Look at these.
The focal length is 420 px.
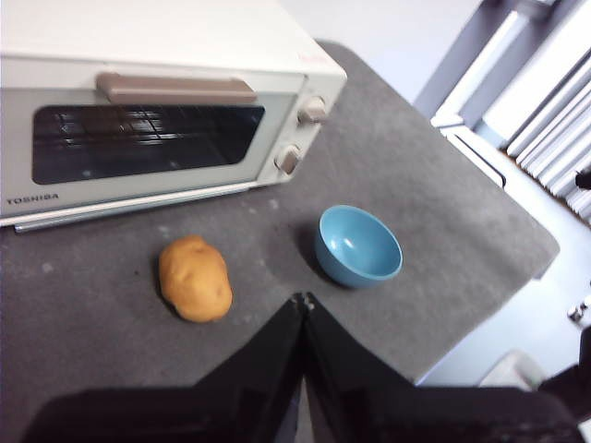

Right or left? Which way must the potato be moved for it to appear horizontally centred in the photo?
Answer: right
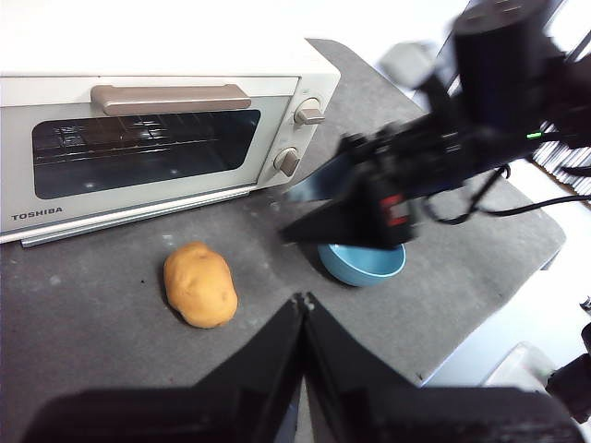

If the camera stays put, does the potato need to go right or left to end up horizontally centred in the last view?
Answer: right
